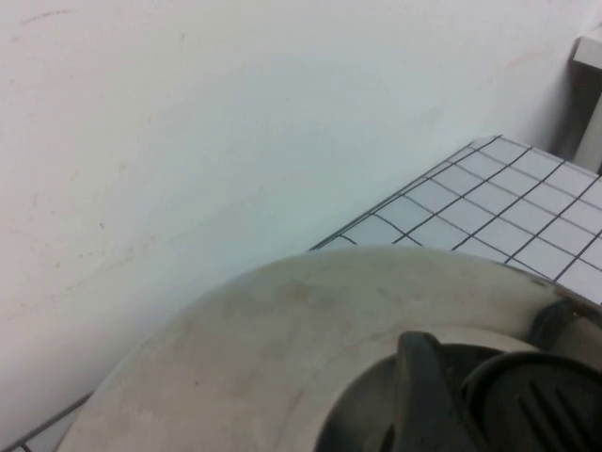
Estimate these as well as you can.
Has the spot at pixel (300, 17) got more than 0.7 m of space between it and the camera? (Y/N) N
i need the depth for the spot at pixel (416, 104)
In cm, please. That's 52 cm.
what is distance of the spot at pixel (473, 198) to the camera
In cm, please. It's 60 cm away.
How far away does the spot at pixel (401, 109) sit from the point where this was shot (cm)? Roughly 51 cm from the viewpoint.
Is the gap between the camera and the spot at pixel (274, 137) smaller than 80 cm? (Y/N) Y
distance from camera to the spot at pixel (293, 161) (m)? Roughly 0.42 m.
